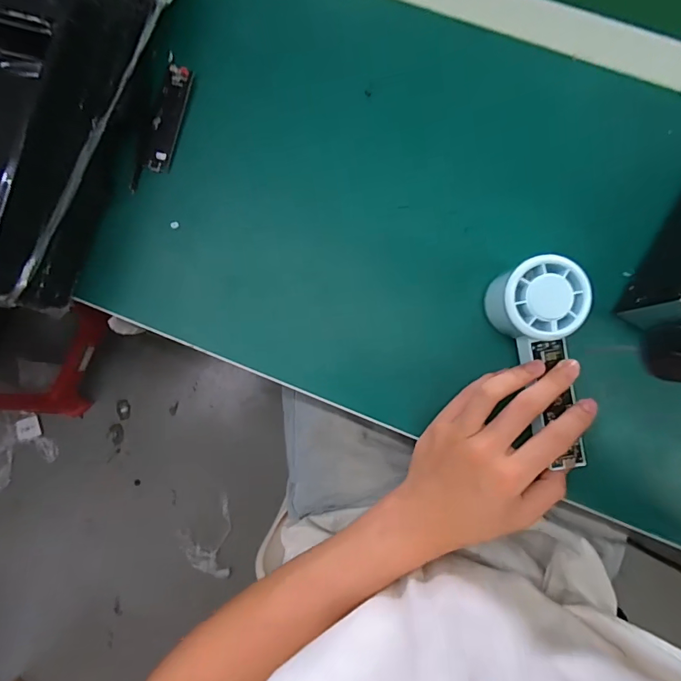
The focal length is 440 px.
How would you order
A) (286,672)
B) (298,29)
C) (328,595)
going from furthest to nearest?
(298,29)
(328,595)
(286,672)

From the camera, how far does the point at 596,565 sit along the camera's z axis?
1.561 ft

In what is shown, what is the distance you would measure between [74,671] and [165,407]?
25.56 inches

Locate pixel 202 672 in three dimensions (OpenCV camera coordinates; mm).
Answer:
(-96, 232, 306)

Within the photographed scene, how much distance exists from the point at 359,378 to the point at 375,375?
1.4cm

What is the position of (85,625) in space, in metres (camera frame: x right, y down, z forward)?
(-0.622, 0.697, 1.070)

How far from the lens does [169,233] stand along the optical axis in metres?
0.378

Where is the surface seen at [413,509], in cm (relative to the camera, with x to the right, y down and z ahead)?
(5.6, 13.0, 33.7)

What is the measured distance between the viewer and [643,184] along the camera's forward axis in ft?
1.182

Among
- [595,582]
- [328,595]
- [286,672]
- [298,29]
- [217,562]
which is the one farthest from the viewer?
[217,562]

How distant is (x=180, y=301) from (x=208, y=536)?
2.893 feet

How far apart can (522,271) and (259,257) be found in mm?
212

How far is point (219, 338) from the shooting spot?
374 millimetres

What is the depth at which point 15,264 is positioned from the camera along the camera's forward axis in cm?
30.8

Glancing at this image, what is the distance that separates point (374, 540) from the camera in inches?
13.37

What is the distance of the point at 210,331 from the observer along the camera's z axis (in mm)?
375

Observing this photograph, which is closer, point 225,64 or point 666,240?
point 666,240

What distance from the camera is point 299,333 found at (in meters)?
0.372

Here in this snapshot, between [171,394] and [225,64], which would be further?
[171,394]

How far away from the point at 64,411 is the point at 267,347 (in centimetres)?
98.9

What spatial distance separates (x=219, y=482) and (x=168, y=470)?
0.137 metres

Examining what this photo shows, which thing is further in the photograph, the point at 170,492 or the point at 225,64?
the point at 170,492

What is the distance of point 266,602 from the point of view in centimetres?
32.9
